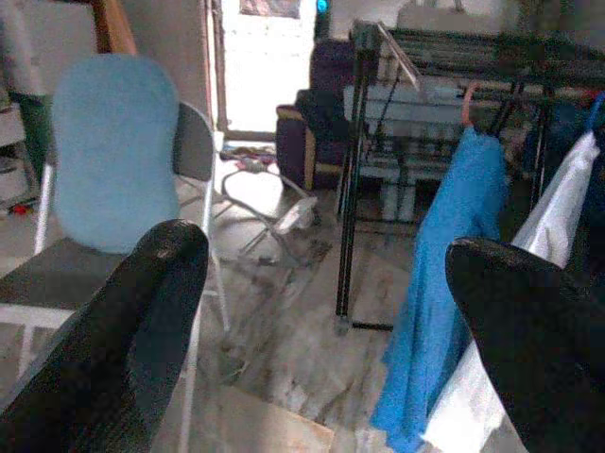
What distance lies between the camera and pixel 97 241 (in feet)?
2.820

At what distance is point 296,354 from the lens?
3.740ft

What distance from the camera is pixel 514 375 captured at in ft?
0.247

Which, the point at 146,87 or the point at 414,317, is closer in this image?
the point at 414,317

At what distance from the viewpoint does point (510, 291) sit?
7.7 cm

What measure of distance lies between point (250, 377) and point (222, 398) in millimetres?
97

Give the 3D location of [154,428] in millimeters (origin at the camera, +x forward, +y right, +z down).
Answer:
(75, -30, 40)

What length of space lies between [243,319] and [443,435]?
733 mm

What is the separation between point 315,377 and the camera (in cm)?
107.2

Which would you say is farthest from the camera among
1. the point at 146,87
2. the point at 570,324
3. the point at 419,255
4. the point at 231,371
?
the point at 231,371

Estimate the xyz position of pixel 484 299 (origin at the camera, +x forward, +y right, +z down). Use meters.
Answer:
(0.086, 0.040, 0.017)

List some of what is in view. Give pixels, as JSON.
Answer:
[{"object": "dark metal clothes rack", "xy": [454, 57]}]

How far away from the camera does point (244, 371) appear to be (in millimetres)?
1070

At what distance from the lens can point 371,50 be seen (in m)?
1.176

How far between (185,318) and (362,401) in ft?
3.417

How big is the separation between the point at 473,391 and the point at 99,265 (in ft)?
2.532

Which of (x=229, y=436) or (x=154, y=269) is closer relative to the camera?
(x=154, y=269)

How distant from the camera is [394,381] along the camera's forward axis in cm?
65.9
